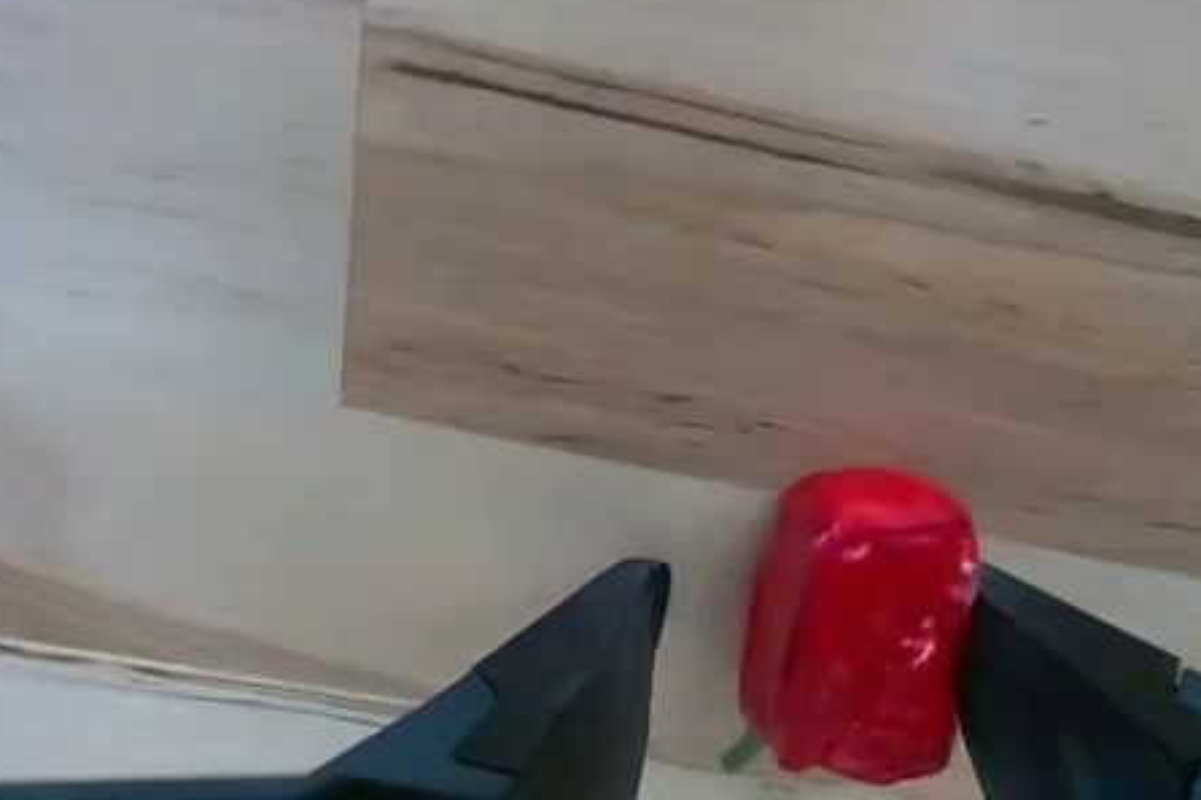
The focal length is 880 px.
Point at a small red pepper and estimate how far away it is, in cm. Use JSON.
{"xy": [857, 628], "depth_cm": 9.3}
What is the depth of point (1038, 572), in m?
0.11
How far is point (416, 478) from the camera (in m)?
0.10
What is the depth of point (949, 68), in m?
0.08
